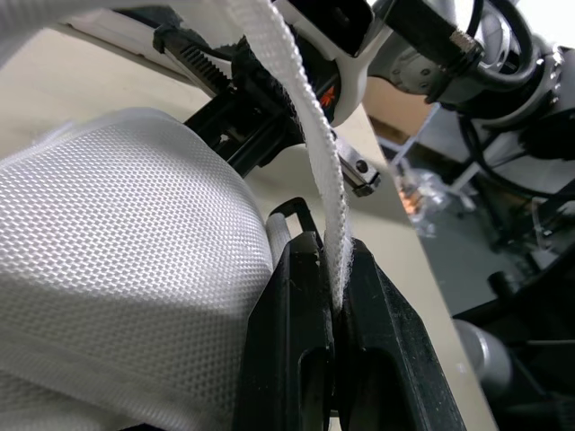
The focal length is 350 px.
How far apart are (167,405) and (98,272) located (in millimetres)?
28

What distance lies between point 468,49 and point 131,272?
4.31 inches

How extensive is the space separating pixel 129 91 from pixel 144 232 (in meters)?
0.20

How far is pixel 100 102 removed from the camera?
21.8cm

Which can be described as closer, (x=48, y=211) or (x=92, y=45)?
(x=48, y=211)

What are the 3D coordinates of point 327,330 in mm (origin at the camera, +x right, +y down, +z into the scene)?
(6, 19, 58)

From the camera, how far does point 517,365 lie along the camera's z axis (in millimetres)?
356

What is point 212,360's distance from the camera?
0.07m

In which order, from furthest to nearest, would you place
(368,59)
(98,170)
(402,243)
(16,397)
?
1. (402,243)
2. (368,59)
3. (98,170)
4. (16,397)

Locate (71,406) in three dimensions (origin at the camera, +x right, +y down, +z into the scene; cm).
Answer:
(-4.0, 3.5, 6.4)

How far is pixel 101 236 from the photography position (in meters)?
0.07

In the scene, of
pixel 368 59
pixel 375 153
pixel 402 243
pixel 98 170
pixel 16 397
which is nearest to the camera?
pixel 16 397

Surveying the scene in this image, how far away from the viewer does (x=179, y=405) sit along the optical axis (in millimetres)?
61

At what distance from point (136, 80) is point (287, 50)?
0.23m

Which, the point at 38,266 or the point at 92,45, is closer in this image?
the point at 38,266

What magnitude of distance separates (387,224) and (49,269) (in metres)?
0.23

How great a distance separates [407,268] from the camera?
235mm

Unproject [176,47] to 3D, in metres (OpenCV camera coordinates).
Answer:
(-0.050, -0.075, 0.155)

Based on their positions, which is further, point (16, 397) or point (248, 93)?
point (248, 93)

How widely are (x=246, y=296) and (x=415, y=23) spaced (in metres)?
0.09

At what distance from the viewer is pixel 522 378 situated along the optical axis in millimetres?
344

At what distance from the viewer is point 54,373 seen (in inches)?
2.37

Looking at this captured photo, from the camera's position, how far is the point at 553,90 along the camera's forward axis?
9.11 inches
